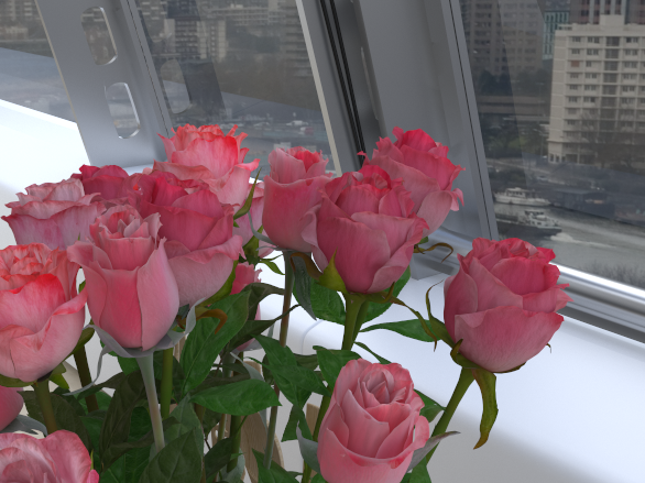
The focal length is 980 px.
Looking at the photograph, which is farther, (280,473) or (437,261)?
(437,261)

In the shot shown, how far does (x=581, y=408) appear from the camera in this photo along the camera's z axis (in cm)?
193

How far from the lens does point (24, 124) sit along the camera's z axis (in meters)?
4.58

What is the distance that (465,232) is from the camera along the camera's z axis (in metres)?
2.54

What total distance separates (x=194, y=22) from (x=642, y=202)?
65.5 inches

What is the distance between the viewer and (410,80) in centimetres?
230

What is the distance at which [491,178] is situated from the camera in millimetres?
2417

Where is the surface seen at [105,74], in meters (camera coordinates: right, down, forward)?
(-0.80, -0.62, 3.54)

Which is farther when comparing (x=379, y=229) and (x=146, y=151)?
(x=146, y=151)

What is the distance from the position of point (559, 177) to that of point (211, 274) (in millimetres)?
1894

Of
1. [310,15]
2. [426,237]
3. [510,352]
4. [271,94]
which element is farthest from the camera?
[271,94]

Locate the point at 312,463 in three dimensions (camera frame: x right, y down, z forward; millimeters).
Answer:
(-5, 95, 425)

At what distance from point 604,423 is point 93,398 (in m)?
1.47

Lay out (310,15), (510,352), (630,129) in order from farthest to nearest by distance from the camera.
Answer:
(310,15) → (630,129) → (510,352)

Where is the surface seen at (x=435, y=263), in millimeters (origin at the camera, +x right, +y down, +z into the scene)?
(284, 54, 2497)

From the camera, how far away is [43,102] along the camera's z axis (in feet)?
15.1

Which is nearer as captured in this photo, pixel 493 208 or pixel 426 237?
pixel 426 237

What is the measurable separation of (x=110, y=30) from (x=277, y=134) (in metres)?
0.88

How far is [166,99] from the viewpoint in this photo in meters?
3.58

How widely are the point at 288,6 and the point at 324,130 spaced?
38cm

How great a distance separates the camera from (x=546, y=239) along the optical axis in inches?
93.3

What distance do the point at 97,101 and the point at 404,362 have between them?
1.86 metres

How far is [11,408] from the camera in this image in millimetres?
507
